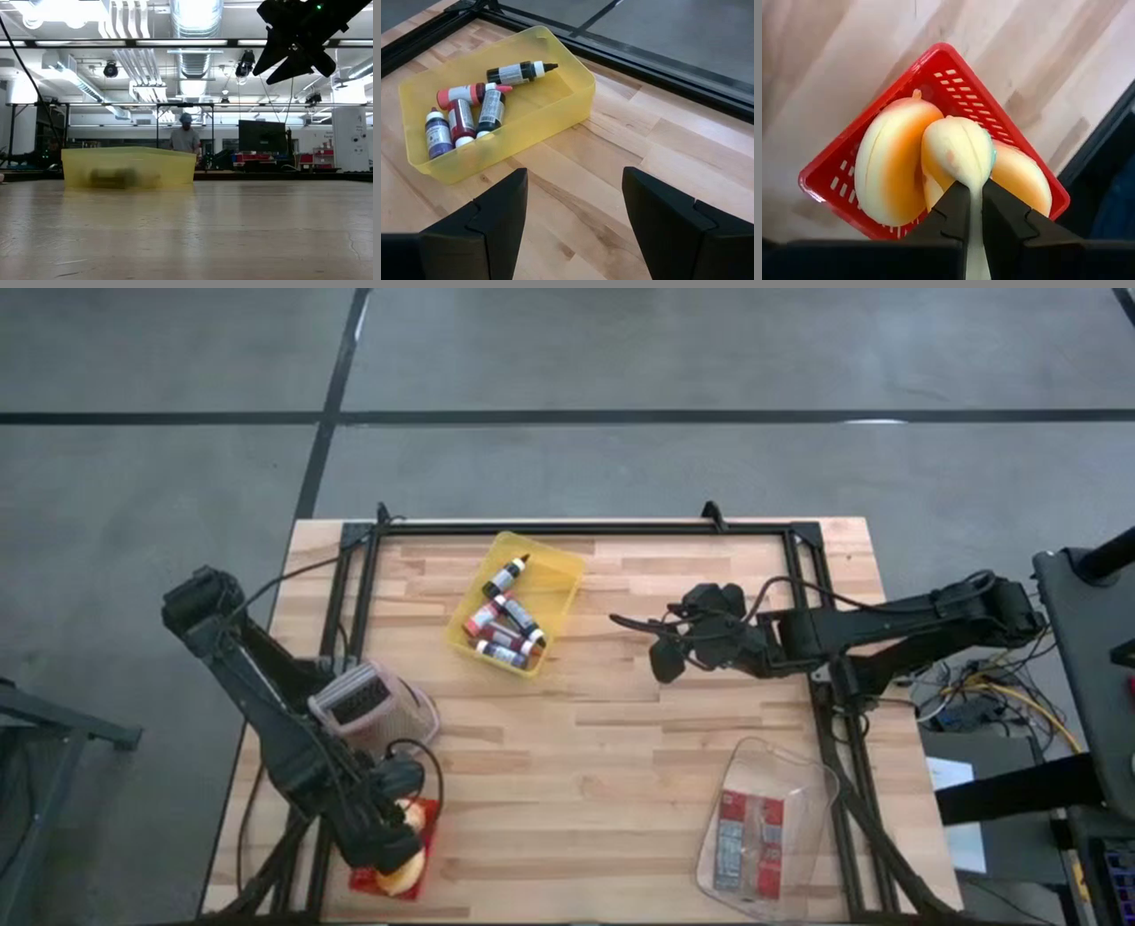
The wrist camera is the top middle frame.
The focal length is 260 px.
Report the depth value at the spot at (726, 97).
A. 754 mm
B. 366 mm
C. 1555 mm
B
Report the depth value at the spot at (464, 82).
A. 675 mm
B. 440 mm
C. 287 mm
B
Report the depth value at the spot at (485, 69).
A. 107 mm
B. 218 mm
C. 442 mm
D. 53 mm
C
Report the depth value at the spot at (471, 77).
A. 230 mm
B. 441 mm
B
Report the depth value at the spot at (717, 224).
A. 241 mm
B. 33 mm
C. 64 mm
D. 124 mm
C
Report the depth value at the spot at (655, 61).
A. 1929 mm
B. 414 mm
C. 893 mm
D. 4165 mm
A
